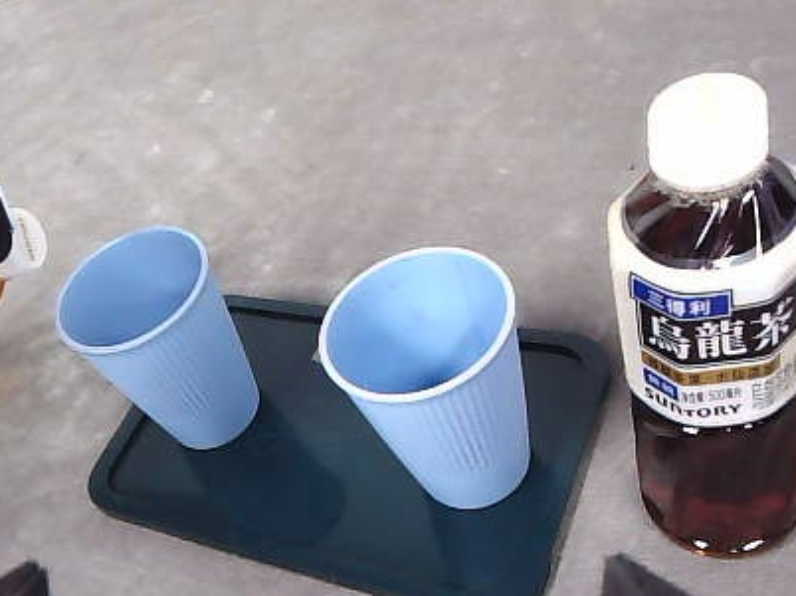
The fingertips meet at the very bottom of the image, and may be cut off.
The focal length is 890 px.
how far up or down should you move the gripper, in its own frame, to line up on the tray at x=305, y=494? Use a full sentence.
The up/down move of the end effector in its own frame that lines it up with the tray at x=305, y=494 is 152mm down.

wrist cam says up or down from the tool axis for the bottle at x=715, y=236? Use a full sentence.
For the fingers to point right at the bottle at x=715, y=236, the wrist-cam view says move up.

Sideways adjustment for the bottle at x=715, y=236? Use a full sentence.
Seen from the wrist camera, the bottle at x=715, y=236 is offset from the fingertips by 109mm to the right.

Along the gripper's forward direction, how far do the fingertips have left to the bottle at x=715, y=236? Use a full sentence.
Along the tool axis, the bottle at x=715, y=236 sits beyond the tool tip by 143mm.

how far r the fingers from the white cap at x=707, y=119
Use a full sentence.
The separation between the fingertips and the white cap at x=707, y=119 measures 184mm.

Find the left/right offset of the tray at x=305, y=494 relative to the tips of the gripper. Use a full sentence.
To be in line with the tray at x=305, y=494, the fingertips should slide 10mm to the left.

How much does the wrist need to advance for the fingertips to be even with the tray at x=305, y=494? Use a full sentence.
The fingertips would come level with the tray at x=305, y=494 after a forward move of 302mm.

